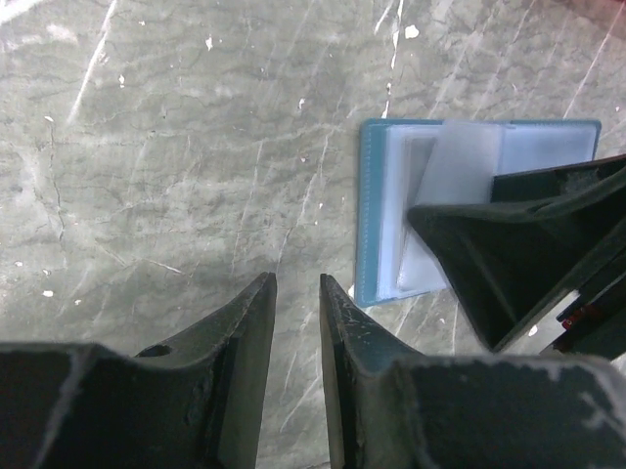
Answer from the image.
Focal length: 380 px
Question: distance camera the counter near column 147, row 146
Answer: ~15.6 cm

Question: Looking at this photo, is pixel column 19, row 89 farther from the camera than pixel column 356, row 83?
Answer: no

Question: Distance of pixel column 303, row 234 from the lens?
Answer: ~19.6 cm

